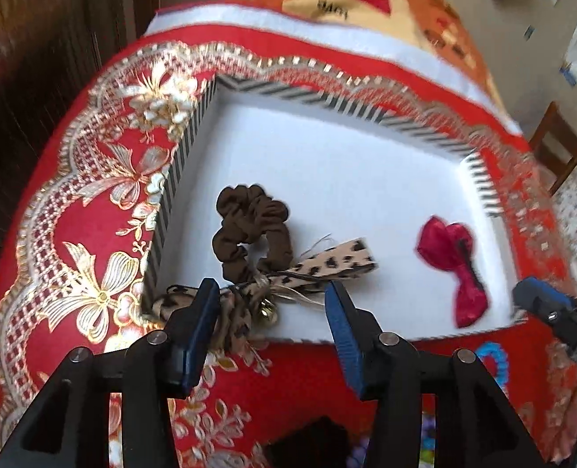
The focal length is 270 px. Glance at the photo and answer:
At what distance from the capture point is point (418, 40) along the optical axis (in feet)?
1.050

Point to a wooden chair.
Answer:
[559,145]

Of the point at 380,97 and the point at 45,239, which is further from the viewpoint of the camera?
the point at 380,97

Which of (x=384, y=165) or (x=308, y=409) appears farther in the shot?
(x=384, y=165)

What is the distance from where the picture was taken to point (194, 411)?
137 mm

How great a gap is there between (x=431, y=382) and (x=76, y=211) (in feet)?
0.809

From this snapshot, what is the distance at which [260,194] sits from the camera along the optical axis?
0.604ft

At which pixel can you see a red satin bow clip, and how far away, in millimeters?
[457, 265], 223 millimeters

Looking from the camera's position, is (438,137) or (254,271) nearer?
(254,271)

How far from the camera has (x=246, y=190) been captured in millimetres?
187

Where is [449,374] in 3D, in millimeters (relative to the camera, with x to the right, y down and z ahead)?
(51, 45, 67)

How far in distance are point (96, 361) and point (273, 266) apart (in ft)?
0.391

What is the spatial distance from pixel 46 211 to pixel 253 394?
0.218 metres

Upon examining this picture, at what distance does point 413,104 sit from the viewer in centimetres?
30.6

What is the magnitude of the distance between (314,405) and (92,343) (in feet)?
0.501

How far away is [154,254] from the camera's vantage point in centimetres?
14.5

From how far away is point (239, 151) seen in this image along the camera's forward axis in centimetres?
23.3

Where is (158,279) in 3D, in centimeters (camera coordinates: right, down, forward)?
(-7.7, 2.8, 15.0)

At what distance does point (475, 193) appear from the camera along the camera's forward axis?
28.4 centimetres
